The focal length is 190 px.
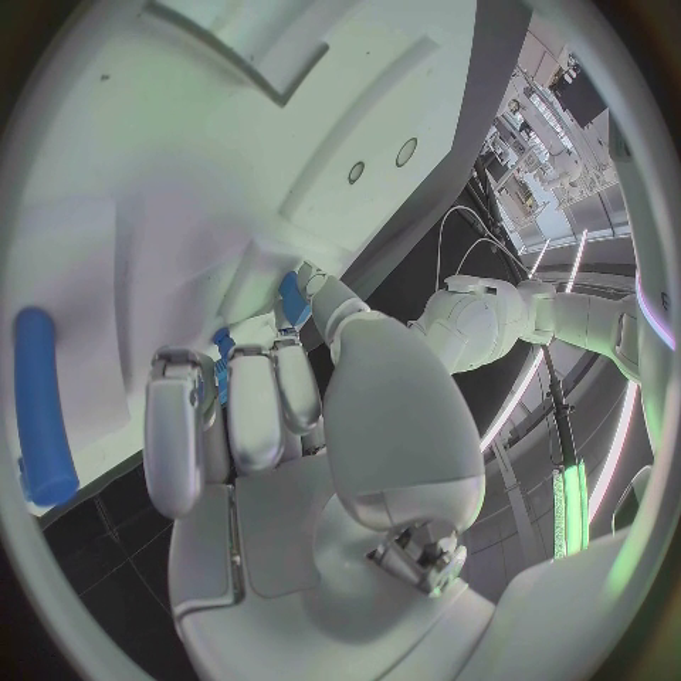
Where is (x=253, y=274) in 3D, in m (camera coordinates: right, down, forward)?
(-0.048, -0.031, 0.104)

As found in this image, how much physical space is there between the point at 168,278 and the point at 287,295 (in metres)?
0.081

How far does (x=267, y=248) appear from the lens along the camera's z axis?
99 mm

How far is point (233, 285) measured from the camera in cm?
10.4

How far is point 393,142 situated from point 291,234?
0.082 m

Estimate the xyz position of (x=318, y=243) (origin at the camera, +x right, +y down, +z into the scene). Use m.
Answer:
(-0.013, -0.060, 0.141)

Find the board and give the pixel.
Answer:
(170, 186)

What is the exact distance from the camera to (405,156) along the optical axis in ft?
0.377

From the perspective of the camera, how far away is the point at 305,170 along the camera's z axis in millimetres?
81

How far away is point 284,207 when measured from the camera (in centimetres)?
9.1

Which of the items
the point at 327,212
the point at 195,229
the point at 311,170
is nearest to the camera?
the point at 195,229

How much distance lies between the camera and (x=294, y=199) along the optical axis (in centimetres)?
8.9

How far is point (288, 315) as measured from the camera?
0.136m

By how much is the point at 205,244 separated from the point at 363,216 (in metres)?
0.125

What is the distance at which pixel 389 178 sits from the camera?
0.127 m

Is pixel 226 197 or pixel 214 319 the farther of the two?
pixel 214 319

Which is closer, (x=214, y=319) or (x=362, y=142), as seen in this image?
(x=362, y=142)

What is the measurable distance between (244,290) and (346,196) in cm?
8.0
